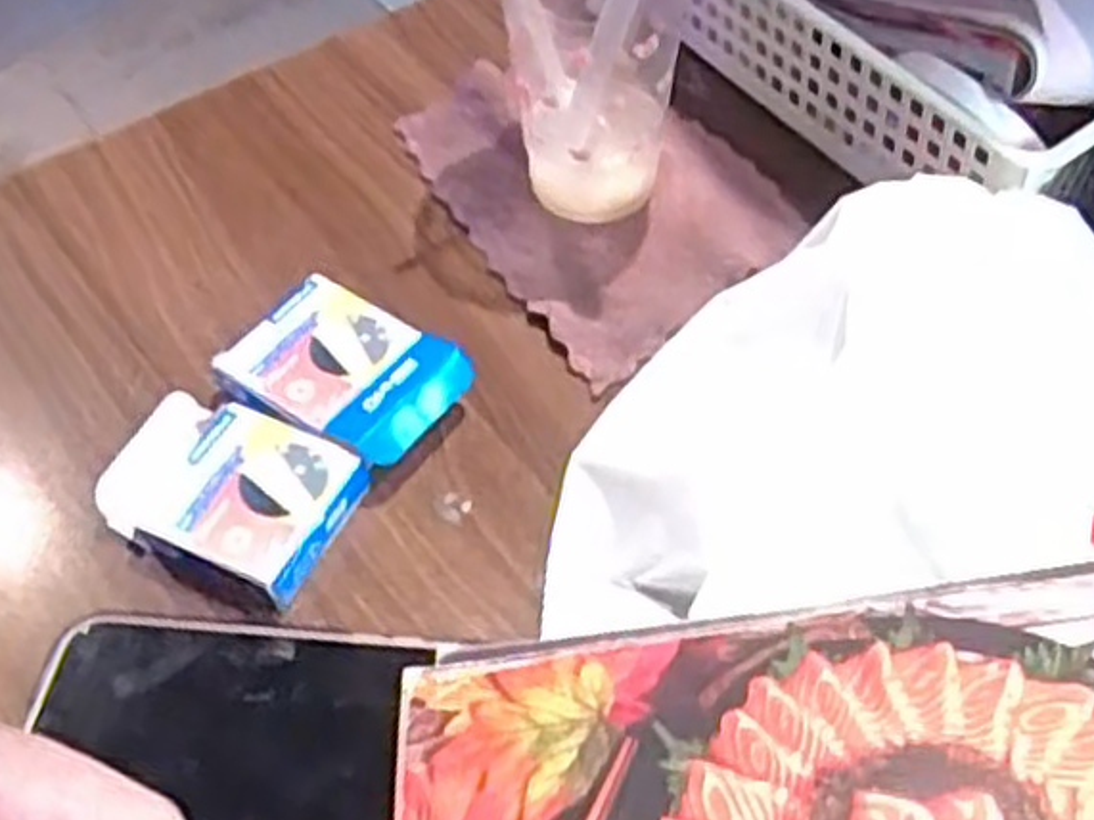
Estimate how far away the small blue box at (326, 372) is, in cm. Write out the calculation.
Edges: (253, 326), (438, 423)
Physical size ≈ 8.3 cm
Size in the image = √((438 − 253)² + (423 − 326)²) = 209 px
Focal length ≈ 1250 px
Depth = focal length × physical size / size in the image = 1250 × 8.3 / 209 = 49.6 cm
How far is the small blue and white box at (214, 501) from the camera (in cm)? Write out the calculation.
Edges: (124, 446), (335, 540)
Physical size ≈ 8.6 cm
Size in the image = √((335 − 124)² + (540 − 446)²) = 231 px
Depth = focal length × physical size / size in the image = 1250 × 8.6 / 231 = 46.5 cm
